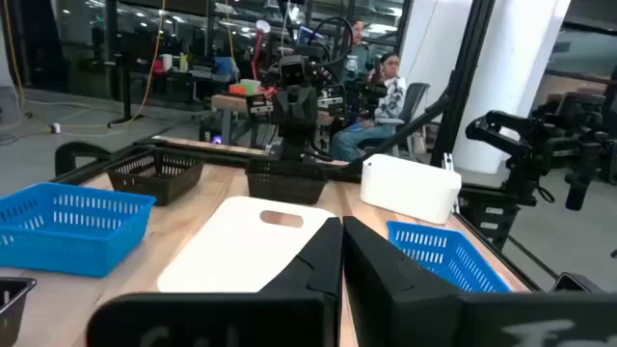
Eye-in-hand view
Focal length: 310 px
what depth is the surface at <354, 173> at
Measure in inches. 31.5 in
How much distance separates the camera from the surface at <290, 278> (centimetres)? 6.4 cm
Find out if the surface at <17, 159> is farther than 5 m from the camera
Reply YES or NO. NO
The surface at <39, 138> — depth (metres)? 2.900 m
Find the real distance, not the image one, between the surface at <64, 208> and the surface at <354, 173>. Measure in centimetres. 58.8 cm
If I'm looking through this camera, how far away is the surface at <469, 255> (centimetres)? 41.7 cm
